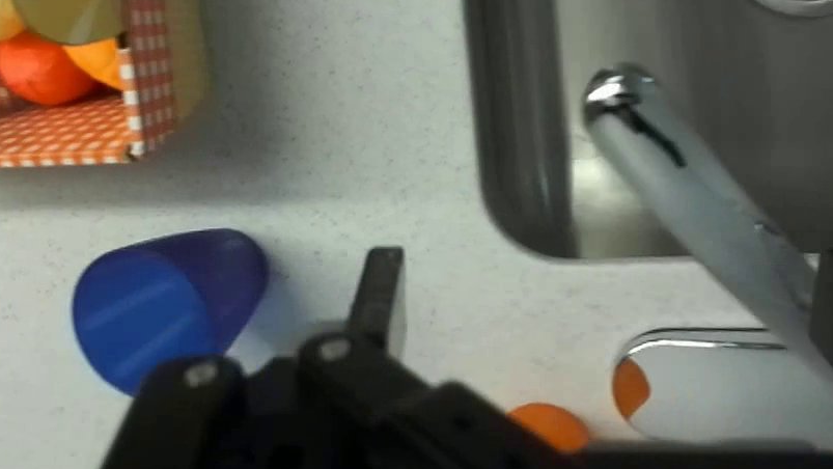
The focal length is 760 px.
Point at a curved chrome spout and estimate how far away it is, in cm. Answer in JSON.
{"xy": [650, 144], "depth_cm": 22.1}
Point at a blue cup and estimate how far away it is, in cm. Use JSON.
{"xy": [167, 295], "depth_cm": 42.4}
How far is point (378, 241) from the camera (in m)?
0.409
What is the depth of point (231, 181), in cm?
42.2
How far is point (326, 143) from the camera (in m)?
0.404
